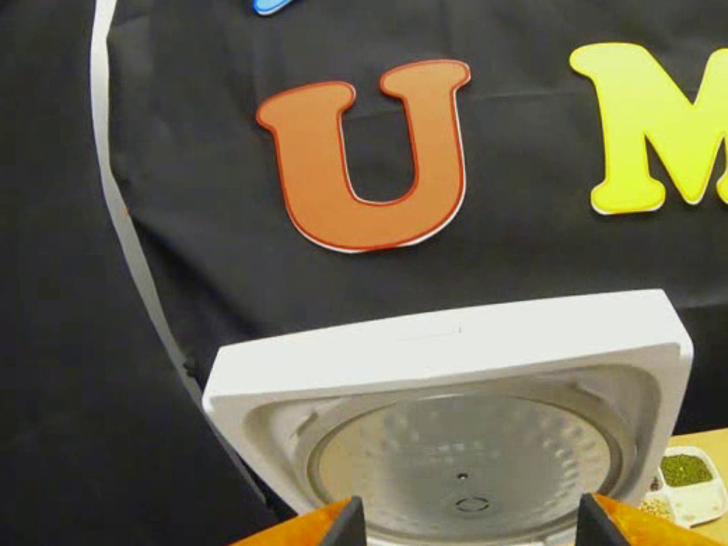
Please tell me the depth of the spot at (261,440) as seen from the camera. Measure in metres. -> approximately 0.196 m
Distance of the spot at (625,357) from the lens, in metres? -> approximately 0.136 m
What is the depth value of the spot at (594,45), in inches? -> approximately 18.6 in
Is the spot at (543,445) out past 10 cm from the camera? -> yes
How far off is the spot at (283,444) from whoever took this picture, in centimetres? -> approximately 20.3 cm
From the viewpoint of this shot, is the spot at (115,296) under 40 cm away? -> no
